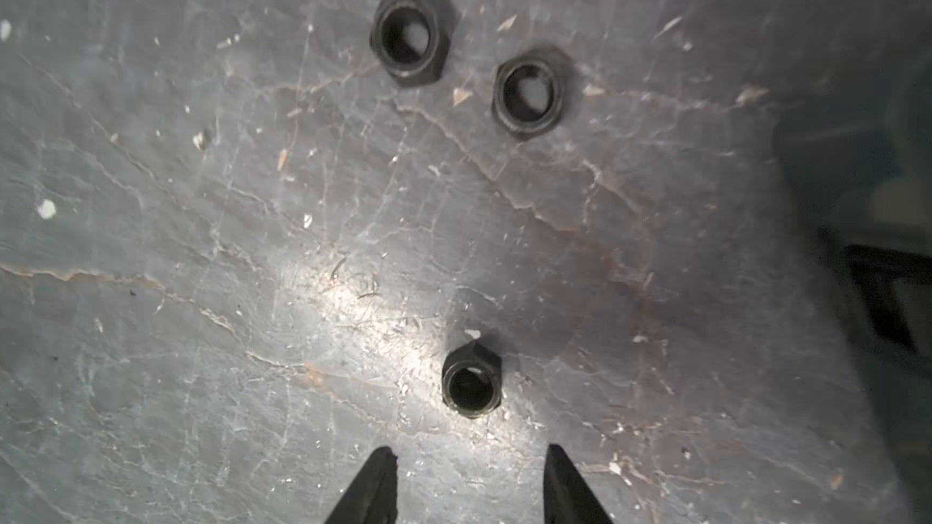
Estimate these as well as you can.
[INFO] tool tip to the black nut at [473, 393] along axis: 3 cm.
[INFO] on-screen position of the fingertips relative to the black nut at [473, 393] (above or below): Below.
